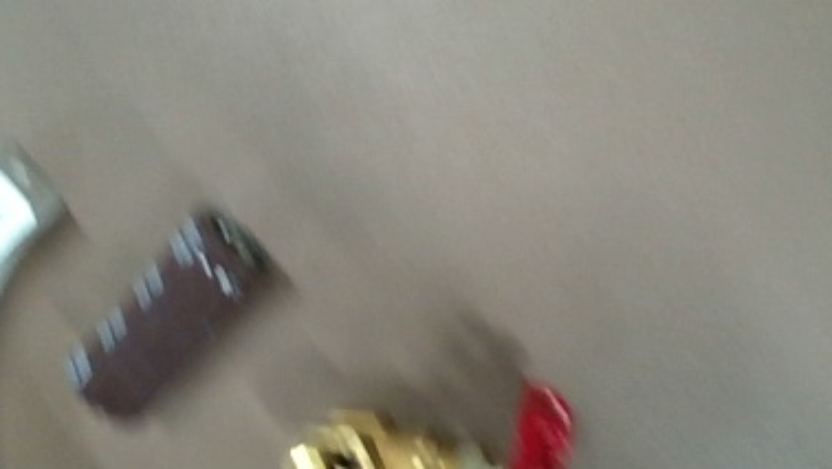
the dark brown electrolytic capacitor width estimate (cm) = 2.7
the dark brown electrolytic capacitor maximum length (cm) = 6.7
